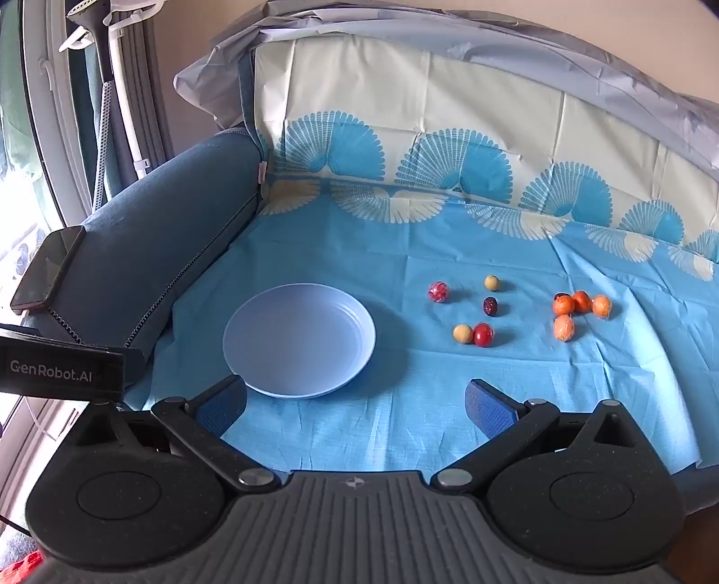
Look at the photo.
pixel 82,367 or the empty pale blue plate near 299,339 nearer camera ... Pixel 82,367.
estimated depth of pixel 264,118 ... 70.4 cm.
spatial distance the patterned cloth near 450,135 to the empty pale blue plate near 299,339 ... 54.8 cm.
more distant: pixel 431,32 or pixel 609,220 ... Pixel 609,220.
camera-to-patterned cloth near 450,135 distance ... 65.9 cm.
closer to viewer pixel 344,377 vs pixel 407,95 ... Pixel 344,377.
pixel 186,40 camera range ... 71.5 cm.
